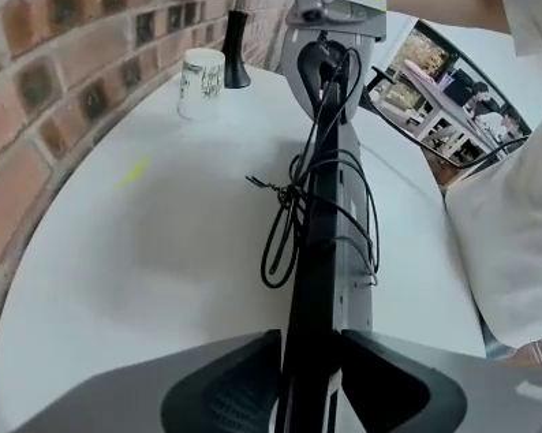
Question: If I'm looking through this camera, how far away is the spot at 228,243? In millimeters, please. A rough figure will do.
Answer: 203 mm

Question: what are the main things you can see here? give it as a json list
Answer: ["white table", "brick wall", "black cable", "long black and silver bar", "patterned cup", "black handle", "gripper fingers", "yellow-green mark"]

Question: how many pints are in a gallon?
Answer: 8 pints

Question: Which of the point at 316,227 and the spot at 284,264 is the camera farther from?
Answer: The spot at 284,264

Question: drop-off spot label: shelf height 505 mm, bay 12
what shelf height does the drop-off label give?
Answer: the label gives a shelf height of 505 mm.

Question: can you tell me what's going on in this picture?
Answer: a gripper is over a white table by a brick wall, lined up with a long black and silver bar that has a black cable bundled on it, with a person in light clothing at the right.

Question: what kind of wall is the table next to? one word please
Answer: brick

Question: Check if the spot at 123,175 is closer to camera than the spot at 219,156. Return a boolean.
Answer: True

